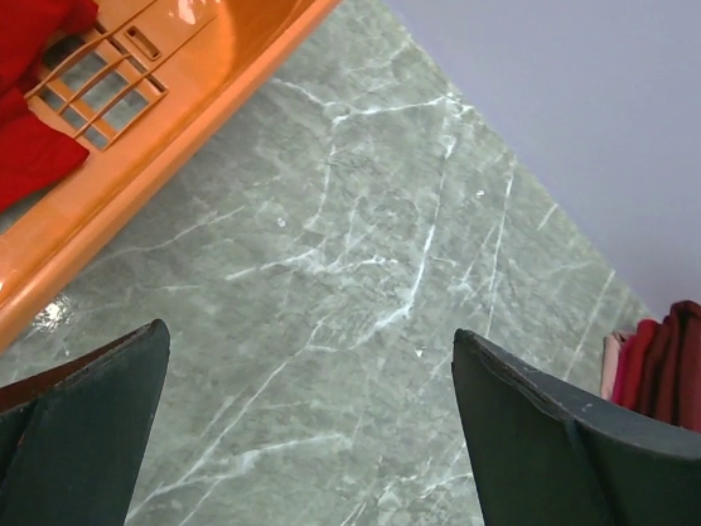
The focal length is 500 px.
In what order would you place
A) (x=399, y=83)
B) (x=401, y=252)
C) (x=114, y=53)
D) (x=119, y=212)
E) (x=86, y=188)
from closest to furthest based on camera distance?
1. (x=119, y=212)
2. (x=86, y=188)
3. (x=114, y=53)
4. (x=401, y=252)
5. (x=399, y=83)

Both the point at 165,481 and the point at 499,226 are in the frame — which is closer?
the point at 165,481

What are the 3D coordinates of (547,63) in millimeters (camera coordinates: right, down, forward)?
(196, -198, 503)

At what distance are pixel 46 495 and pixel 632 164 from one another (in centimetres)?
61.8

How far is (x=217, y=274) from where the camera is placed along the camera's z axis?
35.4 centimetres

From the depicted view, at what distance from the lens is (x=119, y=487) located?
4.41 inches

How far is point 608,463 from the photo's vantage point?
66 mm

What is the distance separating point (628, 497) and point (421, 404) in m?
0.401

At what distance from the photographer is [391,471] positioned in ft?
1.368

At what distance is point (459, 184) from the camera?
1.747ft

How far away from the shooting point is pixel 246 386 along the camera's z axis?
35.2 cm

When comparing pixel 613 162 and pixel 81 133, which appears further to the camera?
pixel 613 162

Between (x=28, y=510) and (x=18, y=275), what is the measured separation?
0.230 metres

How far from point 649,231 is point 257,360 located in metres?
0.527

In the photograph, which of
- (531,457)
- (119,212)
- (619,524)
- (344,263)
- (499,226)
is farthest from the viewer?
(499,226)

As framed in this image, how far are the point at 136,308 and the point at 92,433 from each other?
234 millimetres

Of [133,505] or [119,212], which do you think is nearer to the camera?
[119,212]

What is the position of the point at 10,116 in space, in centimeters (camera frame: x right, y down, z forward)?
(-18.8, -8.1, 26.5)

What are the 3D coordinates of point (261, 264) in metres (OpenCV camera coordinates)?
(-0.068, 0.001, 0.377)

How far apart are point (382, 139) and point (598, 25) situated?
0.704ft

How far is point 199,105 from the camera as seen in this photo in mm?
336

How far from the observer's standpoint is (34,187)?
0.265 m

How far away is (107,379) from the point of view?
0.350 ft
